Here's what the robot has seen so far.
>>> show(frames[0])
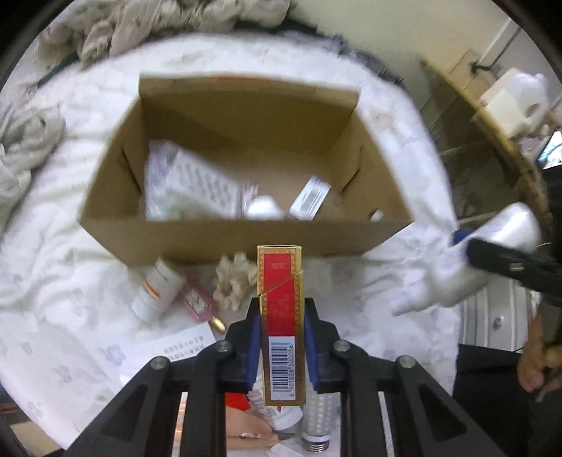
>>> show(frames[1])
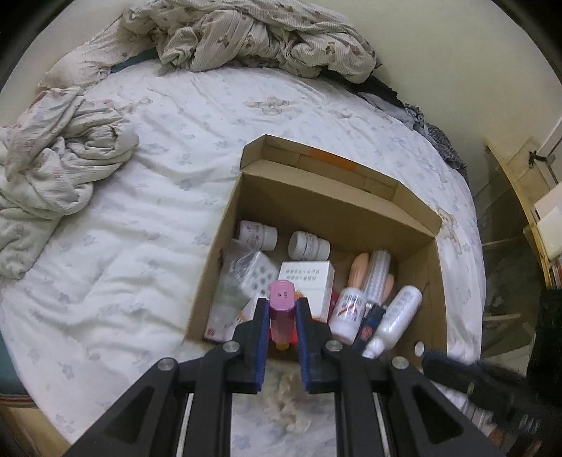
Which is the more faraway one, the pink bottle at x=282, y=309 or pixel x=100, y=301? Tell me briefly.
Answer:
Pixel x=100, y=301 lies farther out.
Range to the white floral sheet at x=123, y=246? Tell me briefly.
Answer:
That's 25.0 centimetres.
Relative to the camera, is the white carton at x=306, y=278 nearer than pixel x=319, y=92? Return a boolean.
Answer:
true
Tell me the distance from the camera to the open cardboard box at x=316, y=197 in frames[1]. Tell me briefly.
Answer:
Around 24.4 centimetres.
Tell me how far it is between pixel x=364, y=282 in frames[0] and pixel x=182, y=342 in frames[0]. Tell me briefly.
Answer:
It's about 20.8 centimetres.
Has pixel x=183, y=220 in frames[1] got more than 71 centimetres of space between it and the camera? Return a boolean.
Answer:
false
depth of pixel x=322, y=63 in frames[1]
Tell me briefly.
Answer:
Somewhere near 56.7 centimetres.
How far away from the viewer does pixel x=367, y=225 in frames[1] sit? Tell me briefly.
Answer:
26.8 centimetres or so.
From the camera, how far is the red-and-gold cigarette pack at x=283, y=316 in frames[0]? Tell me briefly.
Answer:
I'd say 10.8 centimetres.
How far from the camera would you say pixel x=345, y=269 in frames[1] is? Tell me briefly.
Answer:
Its depth is about 31.5 centimetres.
